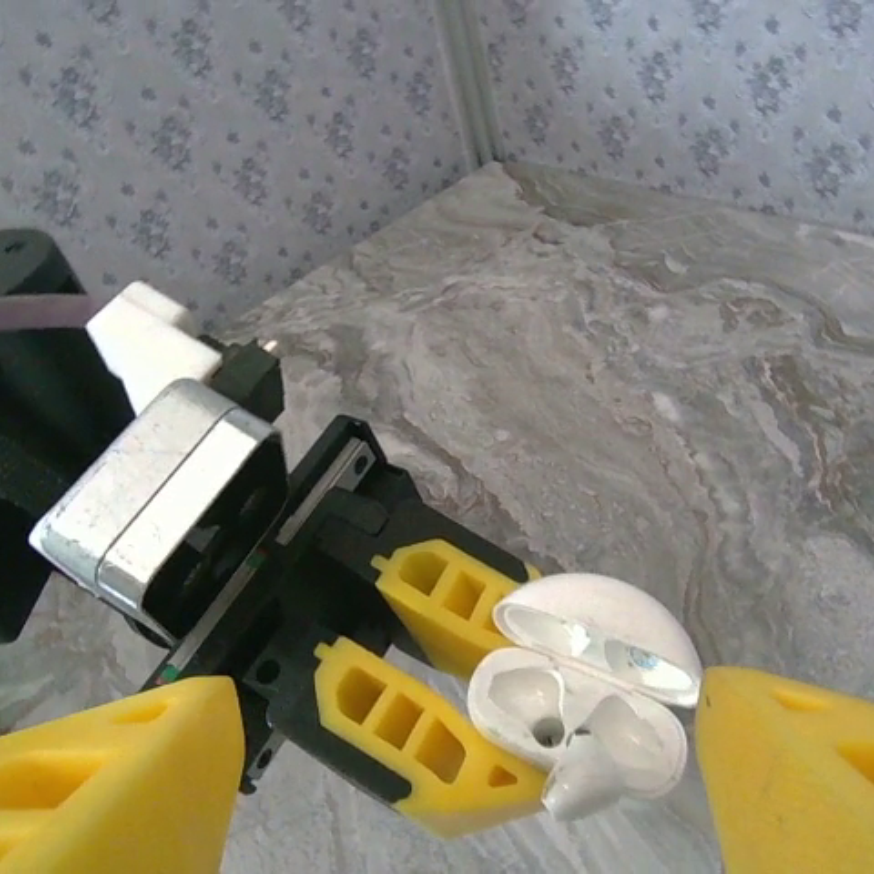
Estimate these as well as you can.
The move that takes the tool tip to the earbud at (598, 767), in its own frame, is 0.025 m right, 0.043 m down and 0.025 m forward.
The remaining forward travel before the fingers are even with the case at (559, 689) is 0.040 m.
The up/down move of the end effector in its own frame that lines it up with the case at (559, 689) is 0.038 m down.
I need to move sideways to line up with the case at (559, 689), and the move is 0.019 m right.
